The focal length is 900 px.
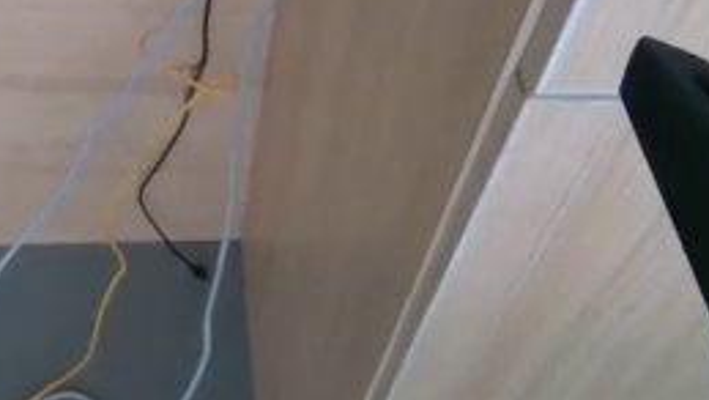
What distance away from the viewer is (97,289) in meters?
1.171

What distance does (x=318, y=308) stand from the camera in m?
0.759

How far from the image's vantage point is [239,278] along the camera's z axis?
121.1 centimetres

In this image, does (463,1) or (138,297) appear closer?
(463,1)

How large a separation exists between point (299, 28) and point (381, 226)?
0.297 meters

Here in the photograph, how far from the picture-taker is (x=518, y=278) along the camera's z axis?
1.554 feet

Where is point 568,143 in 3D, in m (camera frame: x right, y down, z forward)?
(0.086, -0.024, 0.391)

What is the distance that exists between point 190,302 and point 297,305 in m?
0.377

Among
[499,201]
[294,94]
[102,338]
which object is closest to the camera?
[499,201]

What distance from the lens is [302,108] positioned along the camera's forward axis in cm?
80.1

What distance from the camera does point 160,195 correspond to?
3.760 ft

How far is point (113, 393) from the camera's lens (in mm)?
1105

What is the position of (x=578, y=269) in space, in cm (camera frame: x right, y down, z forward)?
(10.8, 3.3, 47.5)

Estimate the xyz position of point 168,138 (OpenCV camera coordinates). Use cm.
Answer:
(-22.1, -7.1, 107.2)

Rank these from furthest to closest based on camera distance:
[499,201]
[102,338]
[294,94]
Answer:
1. [102,338]
2. [294,94]
3. [499,201]

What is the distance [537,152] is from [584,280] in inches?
4.50

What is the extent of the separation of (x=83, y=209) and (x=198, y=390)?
270 millimetres

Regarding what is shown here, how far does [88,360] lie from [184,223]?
8.33 inches

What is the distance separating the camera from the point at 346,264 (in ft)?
2.150

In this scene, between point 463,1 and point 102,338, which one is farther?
point 102,338

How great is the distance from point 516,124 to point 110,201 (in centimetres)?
86.2

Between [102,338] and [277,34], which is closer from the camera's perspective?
[277,34]

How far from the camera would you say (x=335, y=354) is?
70.5 centimetres
